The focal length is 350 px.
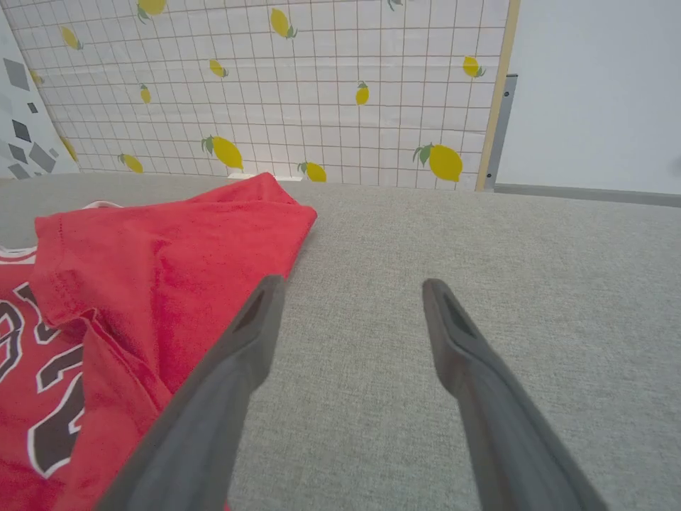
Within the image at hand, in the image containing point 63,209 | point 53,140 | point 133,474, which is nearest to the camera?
point 133,474

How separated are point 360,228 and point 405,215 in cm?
5.1

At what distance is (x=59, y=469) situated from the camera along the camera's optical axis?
0.151m

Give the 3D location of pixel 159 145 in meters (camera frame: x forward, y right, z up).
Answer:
(1.006, -0.521, 0.319)

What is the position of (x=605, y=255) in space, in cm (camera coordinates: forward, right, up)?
(26.7, 20.6, 0.0)

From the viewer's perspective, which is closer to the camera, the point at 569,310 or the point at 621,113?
the point at 569,310

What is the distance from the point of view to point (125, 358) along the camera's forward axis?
179 mm

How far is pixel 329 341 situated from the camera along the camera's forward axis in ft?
0.687

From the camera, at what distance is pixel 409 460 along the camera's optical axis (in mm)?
156

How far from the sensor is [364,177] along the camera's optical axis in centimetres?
91.3

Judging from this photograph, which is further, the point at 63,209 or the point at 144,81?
the point at 144,81

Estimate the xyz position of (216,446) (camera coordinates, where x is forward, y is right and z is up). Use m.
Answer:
(0.063, -0.022, -0.034)

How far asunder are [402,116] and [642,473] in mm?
779

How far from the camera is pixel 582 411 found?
0.168m

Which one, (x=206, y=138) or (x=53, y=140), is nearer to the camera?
(x=206, y=138)

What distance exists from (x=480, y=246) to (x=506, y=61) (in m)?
0.611

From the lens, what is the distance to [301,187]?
0.406 m

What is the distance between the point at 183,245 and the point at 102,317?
72 millimetres

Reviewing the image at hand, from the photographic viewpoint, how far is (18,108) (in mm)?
1040

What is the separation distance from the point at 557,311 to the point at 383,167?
0.716 meters

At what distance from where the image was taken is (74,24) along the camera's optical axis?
0.849 m

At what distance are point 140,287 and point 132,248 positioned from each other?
37 mm

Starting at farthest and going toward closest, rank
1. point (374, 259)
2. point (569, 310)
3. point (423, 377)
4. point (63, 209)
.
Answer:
point (63, 209), point (374, 259), point (569, 310), point (423, 377)
